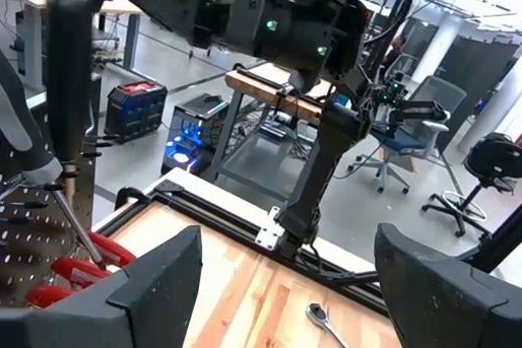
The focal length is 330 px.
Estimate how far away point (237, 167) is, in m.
2.444
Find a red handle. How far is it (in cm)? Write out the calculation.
Location: (80, 272)
Endpoints: (75, 284), (84, 261)
Span in pixels = √((84 - 75)² + (284 - 261)²) = 25 px
Actual span ≈ 2.3 cm
Depth = focal length · actual span / span in pixels = 330 · 2.3 / 25 = 30.4 cm
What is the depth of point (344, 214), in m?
2.787
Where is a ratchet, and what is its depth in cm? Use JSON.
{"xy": [315, 312], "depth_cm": 71.0}
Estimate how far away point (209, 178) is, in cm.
240.8
